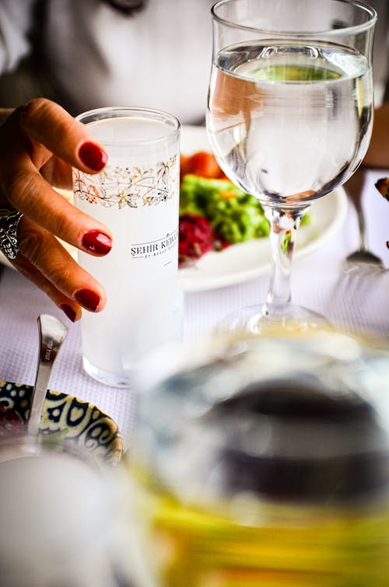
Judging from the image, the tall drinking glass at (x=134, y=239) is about 5.6 inches long.
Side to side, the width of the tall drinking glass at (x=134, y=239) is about 1.9 inches.
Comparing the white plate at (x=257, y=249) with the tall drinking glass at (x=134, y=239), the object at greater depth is the white plate.
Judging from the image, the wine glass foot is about 2.4 inches long.
